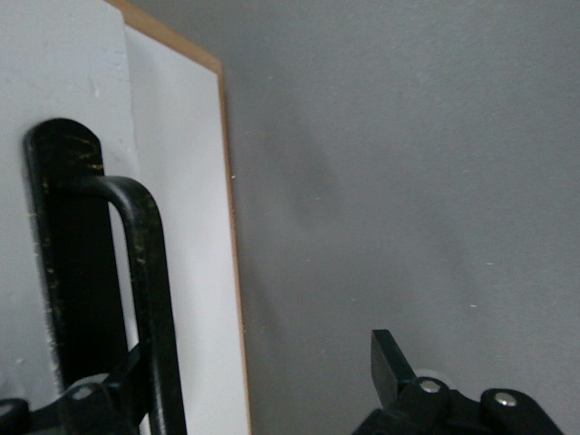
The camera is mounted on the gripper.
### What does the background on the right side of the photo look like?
It is a plain grey surface with a few small pale specks.

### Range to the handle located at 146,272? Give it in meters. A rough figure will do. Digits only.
0.12

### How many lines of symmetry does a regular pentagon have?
Five lines

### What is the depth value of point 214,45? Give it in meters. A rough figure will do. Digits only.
0.27

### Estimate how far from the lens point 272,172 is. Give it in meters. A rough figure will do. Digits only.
0.27

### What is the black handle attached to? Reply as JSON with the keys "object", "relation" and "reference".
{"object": "black handle", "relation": "on", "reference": "white panel"}

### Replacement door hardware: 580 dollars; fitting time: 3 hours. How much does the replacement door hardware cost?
The replacement door hardware costs 580 dollars.

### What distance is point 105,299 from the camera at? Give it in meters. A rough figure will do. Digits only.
0.15

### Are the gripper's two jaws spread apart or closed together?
Spread apart

